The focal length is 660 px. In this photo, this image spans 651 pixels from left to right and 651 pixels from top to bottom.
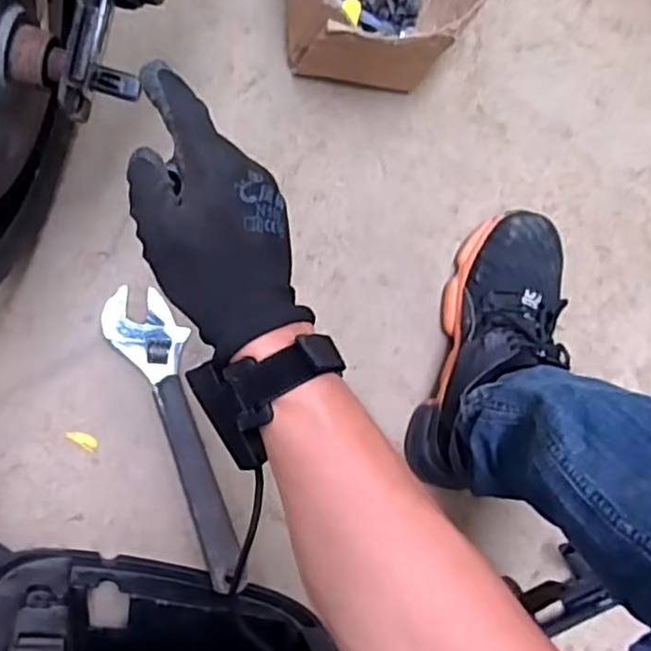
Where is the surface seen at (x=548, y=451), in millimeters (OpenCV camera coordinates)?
(142, 85, 463)

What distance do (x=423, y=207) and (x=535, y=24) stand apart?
0.226 m

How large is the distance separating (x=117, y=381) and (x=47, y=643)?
225mm

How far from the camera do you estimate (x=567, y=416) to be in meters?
0.464

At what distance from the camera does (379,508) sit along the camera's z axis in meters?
0.313

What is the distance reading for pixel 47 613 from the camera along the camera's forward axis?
0.475 meters

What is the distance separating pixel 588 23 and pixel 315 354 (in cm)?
60.6

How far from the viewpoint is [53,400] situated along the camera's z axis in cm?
56.0

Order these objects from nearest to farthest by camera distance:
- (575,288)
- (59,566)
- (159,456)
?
(59,566) < (159,456) < (575,288)

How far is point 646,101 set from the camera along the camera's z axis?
2.601 ft

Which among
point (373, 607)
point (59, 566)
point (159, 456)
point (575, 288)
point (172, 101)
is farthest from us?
point (575, 288)

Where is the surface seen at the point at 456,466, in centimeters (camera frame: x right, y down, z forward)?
(11.3, 12.8, 61.4)

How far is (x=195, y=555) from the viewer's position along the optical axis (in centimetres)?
59.5

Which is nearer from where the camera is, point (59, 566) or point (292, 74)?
point (59, 566)

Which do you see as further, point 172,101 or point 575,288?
point 575,288

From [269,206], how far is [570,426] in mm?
248

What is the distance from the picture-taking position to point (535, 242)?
0.665 metres

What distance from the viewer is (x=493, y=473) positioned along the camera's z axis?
0.550 metres

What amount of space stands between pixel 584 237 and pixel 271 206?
19.36 inches

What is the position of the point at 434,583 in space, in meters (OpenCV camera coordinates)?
(0.046, 0.115, 0.298)

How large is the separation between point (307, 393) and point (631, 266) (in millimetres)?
560

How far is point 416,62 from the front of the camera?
63.1cm

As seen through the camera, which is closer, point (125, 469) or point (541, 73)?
point (125, 469)
